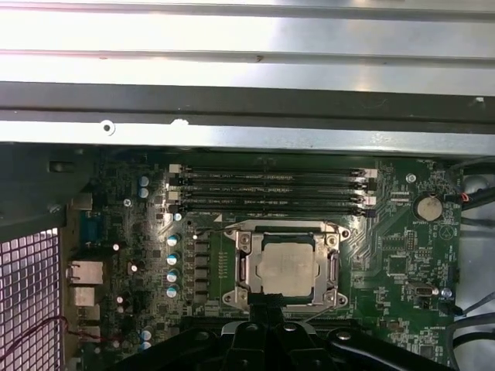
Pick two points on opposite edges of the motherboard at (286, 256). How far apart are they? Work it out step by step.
Actual size ~ 30.6 cm
Endpoints: (74, 261), (457, 252)
Size in pixels = sqrt((457 - 74)**2 + (261 - 252)**2) = 383 px
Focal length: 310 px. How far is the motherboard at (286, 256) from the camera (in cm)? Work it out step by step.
Depth = focal length * actual size / size in pixels = 310 * 30.6 / 383 = 24.8 cm
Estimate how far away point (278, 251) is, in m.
0.245
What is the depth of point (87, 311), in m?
0.238
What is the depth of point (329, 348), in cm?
10.7
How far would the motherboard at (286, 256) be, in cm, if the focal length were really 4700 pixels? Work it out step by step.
Depth = focal length * actual size / size in pixels = 4700 * 30.6 / 383 = 375.5 cm
